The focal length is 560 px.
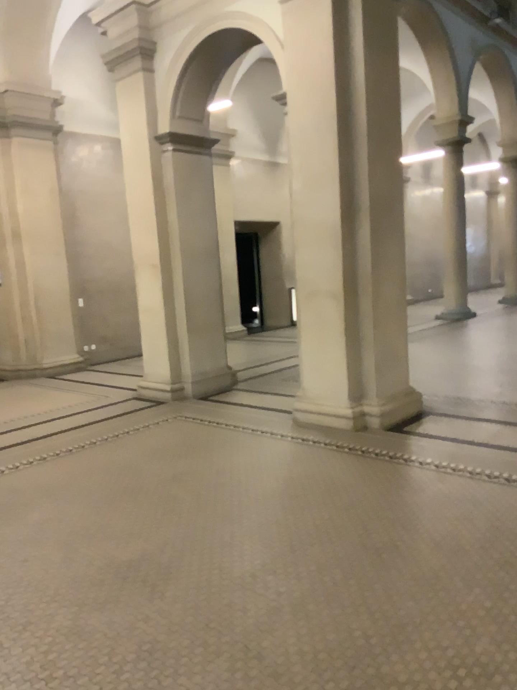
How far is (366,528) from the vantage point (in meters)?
3.25

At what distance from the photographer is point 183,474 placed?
431cm

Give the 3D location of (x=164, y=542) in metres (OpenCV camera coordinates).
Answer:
(-0.54, 1.18, 3.25)

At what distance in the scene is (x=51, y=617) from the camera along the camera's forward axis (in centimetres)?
261

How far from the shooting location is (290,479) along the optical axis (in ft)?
13.4

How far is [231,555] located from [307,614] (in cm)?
67

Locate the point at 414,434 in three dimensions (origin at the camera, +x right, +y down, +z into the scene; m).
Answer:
(1.37, 0.84, 4.88)

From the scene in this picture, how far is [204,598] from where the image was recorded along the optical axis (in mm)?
2670

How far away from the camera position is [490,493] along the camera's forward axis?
143 inches

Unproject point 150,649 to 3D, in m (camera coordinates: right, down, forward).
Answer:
(-0.44, 1.29, 2.33)

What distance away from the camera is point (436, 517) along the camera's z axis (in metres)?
3.32

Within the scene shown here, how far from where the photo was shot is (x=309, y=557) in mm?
2973

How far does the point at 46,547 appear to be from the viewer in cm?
329

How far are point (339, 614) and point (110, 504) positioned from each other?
1.92 m

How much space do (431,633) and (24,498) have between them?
2924 mm
